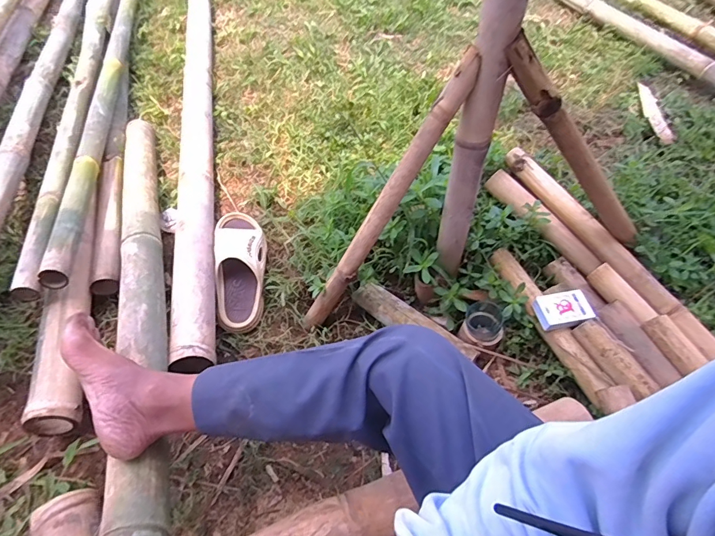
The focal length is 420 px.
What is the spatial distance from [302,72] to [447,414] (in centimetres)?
117.7

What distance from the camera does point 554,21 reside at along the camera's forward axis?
1.498 meters

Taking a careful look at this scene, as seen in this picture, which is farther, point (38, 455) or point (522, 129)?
point (522, 129)

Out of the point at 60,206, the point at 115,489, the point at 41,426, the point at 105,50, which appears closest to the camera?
the point at 115,489

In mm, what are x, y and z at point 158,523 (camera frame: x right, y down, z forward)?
(-240, 309, 507)

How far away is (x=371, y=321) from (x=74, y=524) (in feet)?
1.941

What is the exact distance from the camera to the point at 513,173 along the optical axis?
3.219 ft

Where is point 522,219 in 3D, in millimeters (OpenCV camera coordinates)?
(360, -107, 917)

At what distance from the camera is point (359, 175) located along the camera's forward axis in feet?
3.159

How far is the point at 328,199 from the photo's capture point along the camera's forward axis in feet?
3.025

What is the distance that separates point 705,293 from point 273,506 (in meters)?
0.926

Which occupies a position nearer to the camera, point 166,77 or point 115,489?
point 115,489

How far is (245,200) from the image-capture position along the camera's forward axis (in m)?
1.029

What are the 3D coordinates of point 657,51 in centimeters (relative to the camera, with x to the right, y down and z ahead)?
(90.3, -65.3, 126.4)

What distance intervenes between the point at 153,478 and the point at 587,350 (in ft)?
2.408

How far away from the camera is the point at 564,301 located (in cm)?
80.6

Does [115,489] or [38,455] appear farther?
[38,455]

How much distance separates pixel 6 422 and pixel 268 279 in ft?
1.788

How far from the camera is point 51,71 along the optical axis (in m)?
1.249

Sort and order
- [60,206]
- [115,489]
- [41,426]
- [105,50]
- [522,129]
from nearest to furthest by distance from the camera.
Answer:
[115,489]
[41,426]
[60,206]
[522,129]
[105,50]

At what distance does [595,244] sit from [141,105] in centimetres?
131.2

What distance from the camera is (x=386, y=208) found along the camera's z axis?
725 millimetres

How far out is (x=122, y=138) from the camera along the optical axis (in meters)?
1.133
